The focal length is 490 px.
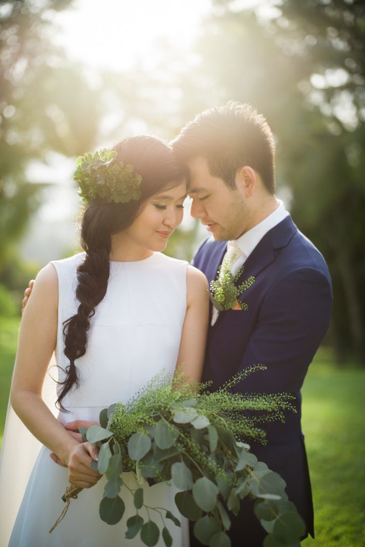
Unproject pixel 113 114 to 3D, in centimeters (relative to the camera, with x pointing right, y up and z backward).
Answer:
(-229, 526, -1621)

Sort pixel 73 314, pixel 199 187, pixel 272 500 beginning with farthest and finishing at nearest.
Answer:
pixel 199 187 > pixel 73 314 > pixel 272 500

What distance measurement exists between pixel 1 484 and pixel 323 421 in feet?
20.5

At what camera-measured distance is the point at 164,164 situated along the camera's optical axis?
2.75 metres

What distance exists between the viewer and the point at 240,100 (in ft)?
39.7

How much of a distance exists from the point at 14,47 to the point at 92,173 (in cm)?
1141

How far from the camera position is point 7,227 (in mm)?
15497

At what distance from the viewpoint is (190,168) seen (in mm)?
3044

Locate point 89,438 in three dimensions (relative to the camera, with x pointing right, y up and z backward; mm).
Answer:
(-381, -675, -2005)

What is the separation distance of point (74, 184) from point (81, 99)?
2.68 metres

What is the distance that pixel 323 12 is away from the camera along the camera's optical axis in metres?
12.0

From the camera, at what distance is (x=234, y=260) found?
10.2 ft

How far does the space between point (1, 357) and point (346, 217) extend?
11.8 meters

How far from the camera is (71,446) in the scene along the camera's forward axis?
234 cm

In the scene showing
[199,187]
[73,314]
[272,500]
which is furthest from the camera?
[199,187]

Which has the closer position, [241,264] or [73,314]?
[73,314]

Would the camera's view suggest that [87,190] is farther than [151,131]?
No

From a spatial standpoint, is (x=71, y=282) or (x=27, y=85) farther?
(x=27, y=85)

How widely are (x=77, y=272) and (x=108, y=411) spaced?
83 cm

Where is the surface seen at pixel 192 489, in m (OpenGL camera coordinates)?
(0.04, -0.88, -1.99)

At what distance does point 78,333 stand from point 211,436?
95cm

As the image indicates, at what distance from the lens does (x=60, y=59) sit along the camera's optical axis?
13.7 metres

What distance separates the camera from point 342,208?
16.9 meters
